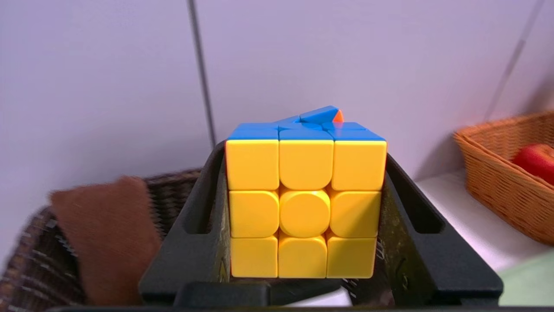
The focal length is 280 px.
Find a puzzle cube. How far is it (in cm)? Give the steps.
Position in the image: (305, 208)
Opposite edges: (279, 214), (330, 213)
Span in pixels = sqrt((330 - 279)**2 + (214 - 213)**2) = 51 px
Real span ~ 2.1 cm
Depth = focal length * real span / span in pixels = 280 * 2.1 / 51 = 11.5 cm
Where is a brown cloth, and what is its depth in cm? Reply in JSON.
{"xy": [108, 238], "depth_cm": 21.1}
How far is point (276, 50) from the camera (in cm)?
26.0
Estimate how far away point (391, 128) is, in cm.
36.1
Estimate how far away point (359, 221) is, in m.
0.115
